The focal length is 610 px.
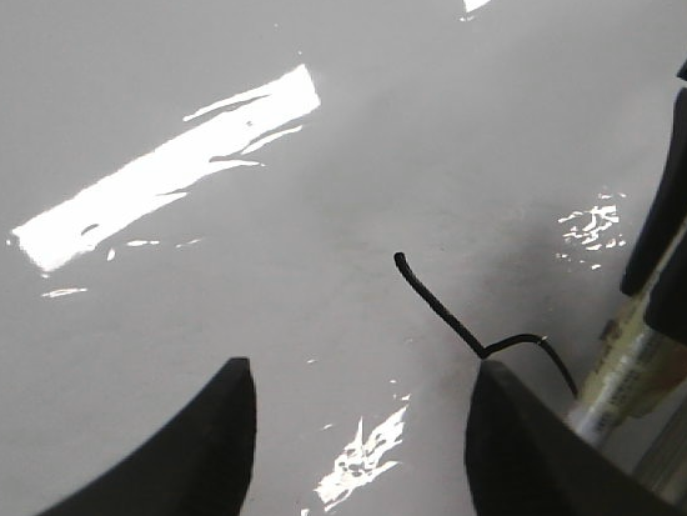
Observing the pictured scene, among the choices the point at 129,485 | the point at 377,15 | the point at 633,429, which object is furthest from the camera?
the point at 377,15

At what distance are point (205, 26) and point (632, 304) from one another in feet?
0.66

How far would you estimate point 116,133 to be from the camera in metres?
0.23

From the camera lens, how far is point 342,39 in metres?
0.28

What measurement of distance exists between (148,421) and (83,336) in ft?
0.12

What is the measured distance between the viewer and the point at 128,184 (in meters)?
0.23

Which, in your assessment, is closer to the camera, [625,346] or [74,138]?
[625,346]

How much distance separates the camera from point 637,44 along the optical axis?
331 mm

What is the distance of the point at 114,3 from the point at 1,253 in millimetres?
112

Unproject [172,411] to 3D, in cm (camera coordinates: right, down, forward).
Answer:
(-5.6, 5.0, 20.7)

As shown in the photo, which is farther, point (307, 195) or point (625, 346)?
point (307, 195)

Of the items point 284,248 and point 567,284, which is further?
point 567,284

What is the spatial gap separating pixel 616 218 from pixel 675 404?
0.09m

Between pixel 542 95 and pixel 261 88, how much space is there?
0.14 metres

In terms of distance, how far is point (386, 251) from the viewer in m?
0.25

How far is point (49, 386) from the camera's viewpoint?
0.658 ft

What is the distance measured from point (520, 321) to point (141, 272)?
149 millimetres

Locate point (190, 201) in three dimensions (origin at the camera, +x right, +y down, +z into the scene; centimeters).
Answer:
(-5.7, -2.1, 23.3)

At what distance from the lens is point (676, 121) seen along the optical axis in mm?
206

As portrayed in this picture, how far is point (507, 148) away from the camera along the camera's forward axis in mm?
284

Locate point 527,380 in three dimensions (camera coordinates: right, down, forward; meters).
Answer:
(0.073, 0.049, 0.246)

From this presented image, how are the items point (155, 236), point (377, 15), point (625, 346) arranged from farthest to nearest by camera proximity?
point (377, 15)
point (155, 236)
point (625, 346)

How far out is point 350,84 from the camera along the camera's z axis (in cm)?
27.1
